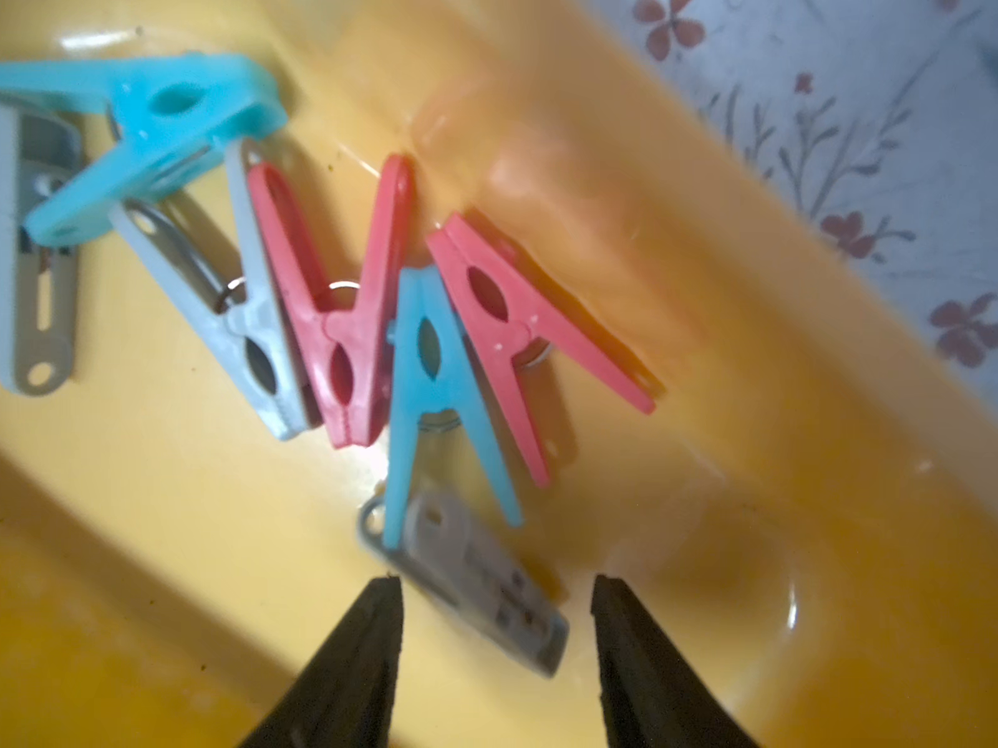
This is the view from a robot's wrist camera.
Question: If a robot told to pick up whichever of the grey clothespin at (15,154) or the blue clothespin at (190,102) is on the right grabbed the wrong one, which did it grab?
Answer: the grey clothespin

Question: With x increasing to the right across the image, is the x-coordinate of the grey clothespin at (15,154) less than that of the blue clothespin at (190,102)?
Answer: yes

